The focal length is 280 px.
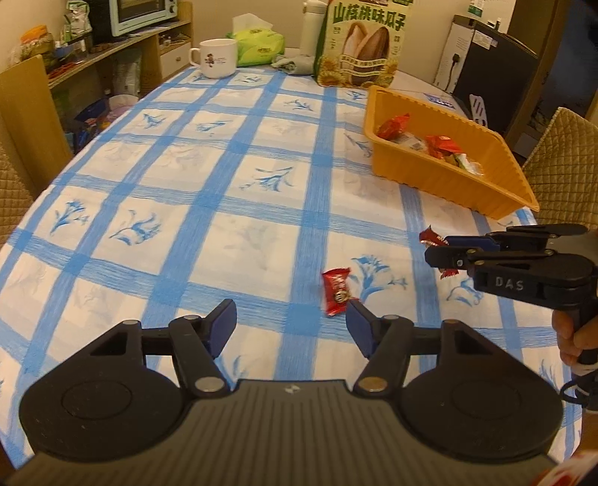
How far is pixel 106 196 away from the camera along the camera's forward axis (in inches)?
11.20

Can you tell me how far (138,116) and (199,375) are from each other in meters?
0.500

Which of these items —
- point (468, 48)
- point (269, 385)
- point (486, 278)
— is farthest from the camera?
point (468, 48)

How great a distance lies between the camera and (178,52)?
1.039 m

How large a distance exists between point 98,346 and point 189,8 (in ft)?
5.010

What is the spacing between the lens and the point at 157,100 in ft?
1.501

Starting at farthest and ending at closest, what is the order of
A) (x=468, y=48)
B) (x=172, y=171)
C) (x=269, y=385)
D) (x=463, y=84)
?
(x=463, y=84) → (x=468, y=48) → (x=172, y=171) → (x=269, y=385)

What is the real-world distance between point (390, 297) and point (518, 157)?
130.05 inches

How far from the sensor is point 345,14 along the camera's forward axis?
0.414 meters

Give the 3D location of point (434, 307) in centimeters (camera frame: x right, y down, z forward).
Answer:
(13.8, 6.9, 23.8)

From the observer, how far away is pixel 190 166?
1.080 feet

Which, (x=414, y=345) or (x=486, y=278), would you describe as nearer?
(x=414, y=345)

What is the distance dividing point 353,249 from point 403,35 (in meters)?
0.530

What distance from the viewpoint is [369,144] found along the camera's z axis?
404 mm

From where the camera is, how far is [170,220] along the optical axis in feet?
0.895

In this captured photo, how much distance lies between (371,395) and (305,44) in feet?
2.648

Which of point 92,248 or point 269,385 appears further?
point 92,248

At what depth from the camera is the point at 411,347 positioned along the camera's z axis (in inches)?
2.98

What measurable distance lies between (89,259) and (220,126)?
0.899ft

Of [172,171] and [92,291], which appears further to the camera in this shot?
[172,171]

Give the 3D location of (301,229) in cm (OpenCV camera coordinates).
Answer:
(1.0, -0.7, 28.2)

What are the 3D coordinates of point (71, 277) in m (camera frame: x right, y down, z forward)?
(-0.223, 0.042, 0.214)

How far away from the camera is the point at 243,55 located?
0.572 m
